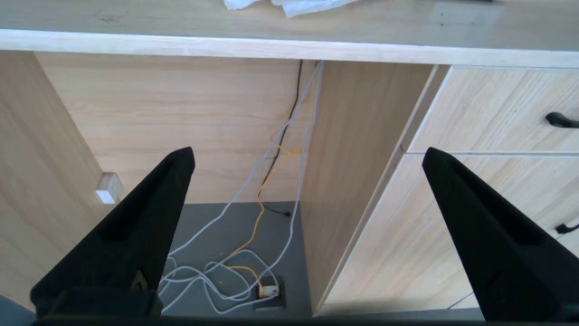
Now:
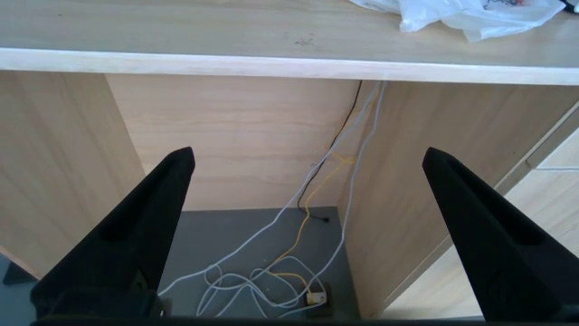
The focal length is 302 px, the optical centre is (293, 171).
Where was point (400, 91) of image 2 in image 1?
[332, 81]
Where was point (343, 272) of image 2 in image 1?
[298, 266]
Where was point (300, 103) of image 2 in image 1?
[243, 95]
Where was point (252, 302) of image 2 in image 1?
[204, 294]
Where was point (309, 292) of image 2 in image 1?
[260, 285]
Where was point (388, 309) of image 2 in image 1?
[328, 301]
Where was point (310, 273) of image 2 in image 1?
[265, 266]
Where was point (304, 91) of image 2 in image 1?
[245, 83]
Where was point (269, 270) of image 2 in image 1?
[223, 263]
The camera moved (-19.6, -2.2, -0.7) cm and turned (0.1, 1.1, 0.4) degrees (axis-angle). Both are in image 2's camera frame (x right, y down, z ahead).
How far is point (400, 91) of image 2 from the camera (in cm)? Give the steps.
Match in image 1: (332, 81)
Lens distortion: small
Corrected for the turn = (332, 81) rotated by (-0.1, -1.1, -0.4) degrees = (325, 82)
Disparity in x = 325 − 400 = -75 px
Pixels from centre = 325 − 293 = 32 px
Depth = (focal length × move right − pixels from centre × move ahead) / disparity = (302 × (-19.6) − 32 × (-0.7)) / (-75) = (-5919.2 − (-22.4)) / (-75) = -5896.8 / (-75) = 78.6 cm
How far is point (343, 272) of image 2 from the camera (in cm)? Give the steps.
Match in image 1: (298, 266)
Lens distortion: small
Corrected for the turn = (298, 266) rotated by (-0.1, -1.1, -0.4) degrees = (293, 267)
Disparity in x = 293 − 343 = -50 px
Pixels from centre = 293 − 293 = 0 px
Depth = (focal length × move right − pixels from centre × move ahead) / disparity = (302 × (-19.6) − 0 × (-0.7)) / (-50) = (-5919.2 − 0) / (-50) = -5919.2 / (-50) = 118.4 cm
